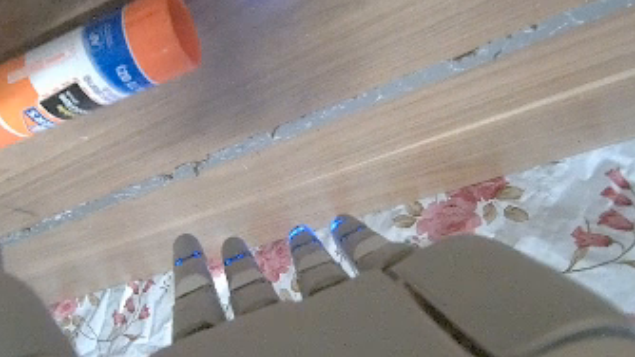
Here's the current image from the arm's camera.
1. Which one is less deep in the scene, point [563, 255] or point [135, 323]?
Point [563, 255]
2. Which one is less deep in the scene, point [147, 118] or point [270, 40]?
Point [270, 40]
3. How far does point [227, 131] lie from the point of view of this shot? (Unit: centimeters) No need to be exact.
25 cm
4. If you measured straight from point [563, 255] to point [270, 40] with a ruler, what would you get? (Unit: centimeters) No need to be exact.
36 cm
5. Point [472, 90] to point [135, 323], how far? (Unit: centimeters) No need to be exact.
52 cm
